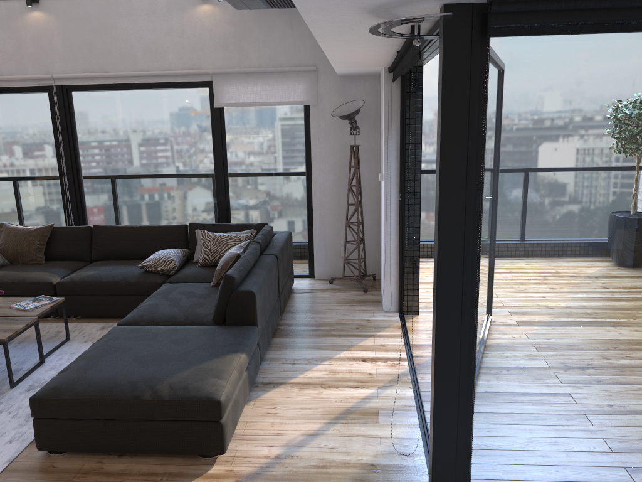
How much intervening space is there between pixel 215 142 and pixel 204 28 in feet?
3.56

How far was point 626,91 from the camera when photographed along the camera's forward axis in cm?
196

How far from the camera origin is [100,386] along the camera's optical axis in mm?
2853

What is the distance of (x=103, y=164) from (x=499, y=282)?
487cm

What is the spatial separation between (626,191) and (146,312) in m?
3.06

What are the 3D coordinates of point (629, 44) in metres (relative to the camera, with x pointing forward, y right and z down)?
(1.92, 1.07, -0.71)

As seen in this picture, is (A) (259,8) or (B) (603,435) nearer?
(B) (603,435)

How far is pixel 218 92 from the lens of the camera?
551 centimetres

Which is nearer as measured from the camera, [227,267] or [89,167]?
[227,267]

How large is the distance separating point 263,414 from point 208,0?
13.2 ft

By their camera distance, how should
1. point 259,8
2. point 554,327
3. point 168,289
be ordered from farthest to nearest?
point 168,289, point 259,8, point 554,327

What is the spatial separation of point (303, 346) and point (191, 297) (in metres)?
0.92

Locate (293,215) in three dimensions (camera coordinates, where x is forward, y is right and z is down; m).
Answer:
(5.84, -0.29, -0.36)

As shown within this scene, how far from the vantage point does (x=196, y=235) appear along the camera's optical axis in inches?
209

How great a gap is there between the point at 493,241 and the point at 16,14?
5473 millimetres

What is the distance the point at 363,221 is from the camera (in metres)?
5.72

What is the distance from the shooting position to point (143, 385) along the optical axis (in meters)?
2.85

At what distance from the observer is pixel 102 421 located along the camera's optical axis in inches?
111

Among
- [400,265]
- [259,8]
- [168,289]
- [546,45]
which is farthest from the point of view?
[400,265]

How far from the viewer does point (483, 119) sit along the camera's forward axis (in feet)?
6.56

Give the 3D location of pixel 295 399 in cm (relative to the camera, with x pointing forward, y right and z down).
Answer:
(341, -16, 92)

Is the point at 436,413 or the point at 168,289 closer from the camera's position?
the point at 436,413

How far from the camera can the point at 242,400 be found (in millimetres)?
3206
